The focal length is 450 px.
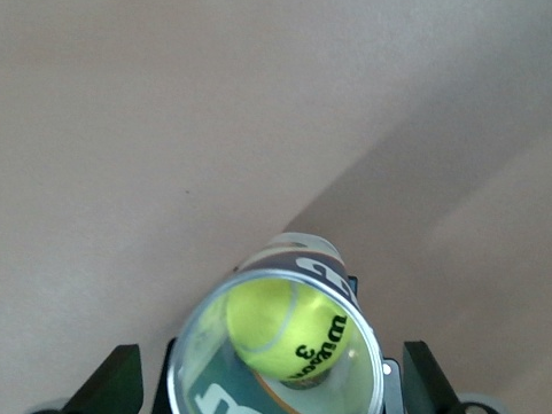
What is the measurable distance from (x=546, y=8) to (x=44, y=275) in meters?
0.452

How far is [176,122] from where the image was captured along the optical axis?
35.2cm

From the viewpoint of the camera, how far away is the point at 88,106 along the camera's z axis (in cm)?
35.4

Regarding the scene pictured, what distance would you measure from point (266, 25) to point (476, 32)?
0.161 meters

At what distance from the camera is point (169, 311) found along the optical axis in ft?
1.237

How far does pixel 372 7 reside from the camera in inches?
12.88

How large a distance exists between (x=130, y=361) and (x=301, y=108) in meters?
0.244

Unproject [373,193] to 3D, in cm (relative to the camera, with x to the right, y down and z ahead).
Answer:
(7.8, -1.1, 35.0)

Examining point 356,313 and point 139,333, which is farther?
point 139,333

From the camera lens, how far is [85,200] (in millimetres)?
367

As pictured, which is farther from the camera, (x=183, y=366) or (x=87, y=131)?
(x=87, y=131)

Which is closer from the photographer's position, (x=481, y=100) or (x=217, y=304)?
(x=217, y=304)

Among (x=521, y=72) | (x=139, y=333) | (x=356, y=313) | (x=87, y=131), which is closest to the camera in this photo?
(x=356, y=313)

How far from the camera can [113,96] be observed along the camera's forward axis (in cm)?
35.2

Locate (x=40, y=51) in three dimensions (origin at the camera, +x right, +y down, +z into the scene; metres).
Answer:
(-0.183, -0.122, 0.350)

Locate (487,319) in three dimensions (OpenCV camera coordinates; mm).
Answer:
(174, 93, 358)

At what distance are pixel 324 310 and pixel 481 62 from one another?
0.830 ft

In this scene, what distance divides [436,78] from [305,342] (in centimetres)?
24.1

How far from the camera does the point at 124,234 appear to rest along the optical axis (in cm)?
36.9

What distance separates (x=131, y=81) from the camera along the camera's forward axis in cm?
34.9

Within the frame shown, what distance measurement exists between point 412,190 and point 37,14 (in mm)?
323

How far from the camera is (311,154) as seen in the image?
0.349 metres

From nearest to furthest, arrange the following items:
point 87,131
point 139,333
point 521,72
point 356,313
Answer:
point 356,313, point 521,72, point 87,131, point 139,333
